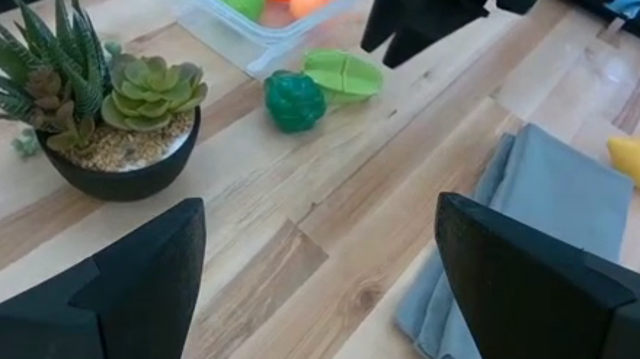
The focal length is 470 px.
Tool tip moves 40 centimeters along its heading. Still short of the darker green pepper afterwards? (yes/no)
No

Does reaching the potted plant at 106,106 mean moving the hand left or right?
Left

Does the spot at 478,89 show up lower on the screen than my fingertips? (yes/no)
No

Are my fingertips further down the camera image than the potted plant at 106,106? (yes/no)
Yes

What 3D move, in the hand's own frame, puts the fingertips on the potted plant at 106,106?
Left: 11.2 centimeters; down: 2.6 centimeters; forward: 17.5 centimeters

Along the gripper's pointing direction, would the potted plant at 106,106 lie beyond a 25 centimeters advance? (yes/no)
No

